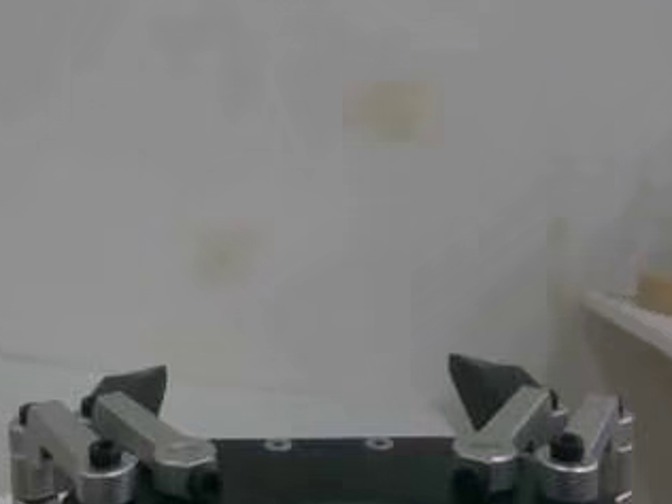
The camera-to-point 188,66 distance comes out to 0.693 metres.
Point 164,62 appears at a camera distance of 0.689 metres.
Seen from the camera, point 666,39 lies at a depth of 0.750 metres.
